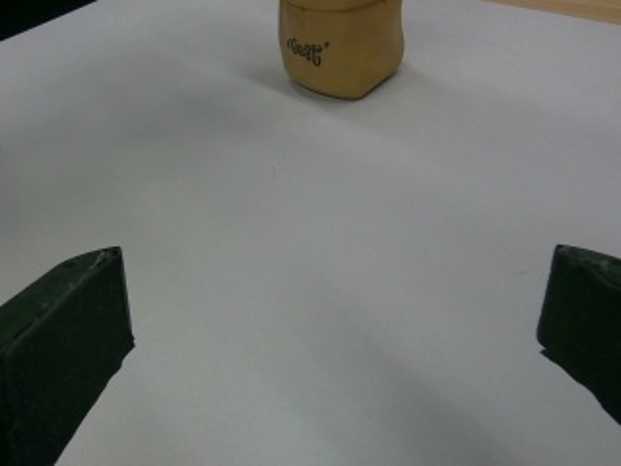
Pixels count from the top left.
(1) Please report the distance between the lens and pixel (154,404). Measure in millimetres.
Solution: 160 mm
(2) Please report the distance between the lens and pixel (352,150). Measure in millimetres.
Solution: 246 mm
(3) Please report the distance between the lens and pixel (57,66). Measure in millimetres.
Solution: 403 mm
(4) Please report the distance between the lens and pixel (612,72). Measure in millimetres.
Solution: 260 mm
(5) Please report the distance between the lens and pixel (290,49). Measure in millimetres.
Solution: 278 mm
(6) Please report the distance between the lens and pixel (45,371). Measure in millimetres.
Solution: 61 mm
